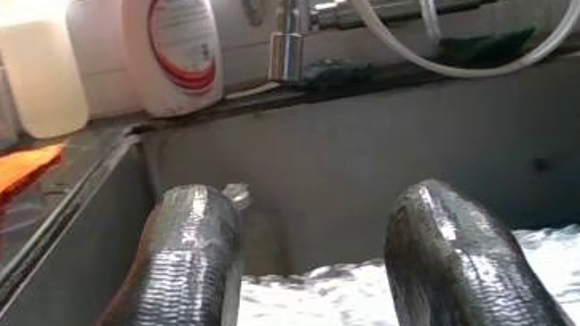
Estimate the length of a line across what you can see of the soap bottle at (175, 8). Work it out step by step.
Physical size ≈ 8.1 cm
Edges: (121, 17), (208, 3)
Size in pixels = √((208 - 121)² + (17 - 3)²) = 88 px
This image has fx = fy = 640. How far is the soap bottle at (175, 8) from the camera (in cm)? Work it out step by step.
Depth = focal length · physical size / size in pixels = 640 · 8.1 / 88 = 58.9 cm
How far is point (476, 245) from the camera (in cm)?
7.6
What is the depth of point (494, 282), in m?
0.069
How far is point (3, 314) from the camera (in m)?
0.299
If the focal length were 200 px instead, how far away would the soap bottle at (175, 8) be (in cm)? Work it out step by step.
Depth = focal length · physical size / size in pixels = 200 · 8.1 / 88 = 18.4 cm
